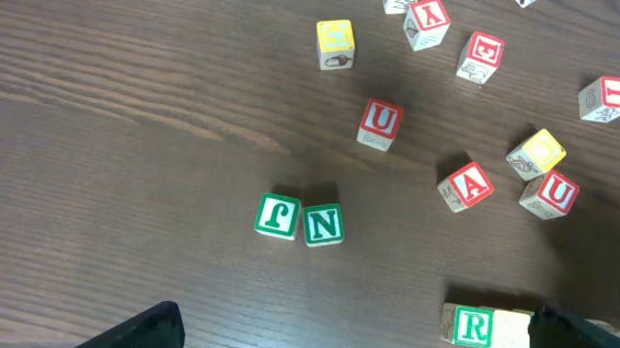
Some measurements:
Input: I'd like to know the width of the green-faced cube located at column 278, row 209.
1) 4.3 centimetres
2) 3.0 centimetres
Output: 2
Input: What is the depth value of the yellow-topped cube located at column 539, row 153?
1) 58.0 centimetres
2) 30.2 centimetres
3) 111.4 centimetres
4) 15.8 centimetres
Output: 2
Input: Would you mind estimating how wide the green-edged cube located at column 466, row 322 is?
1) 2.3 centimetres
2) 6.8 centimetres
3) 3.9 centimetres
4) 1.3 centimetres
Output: 3
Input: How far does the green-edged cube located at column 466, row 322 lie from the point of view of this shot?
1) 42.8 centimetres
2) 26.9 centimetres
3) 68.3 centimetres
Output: 2
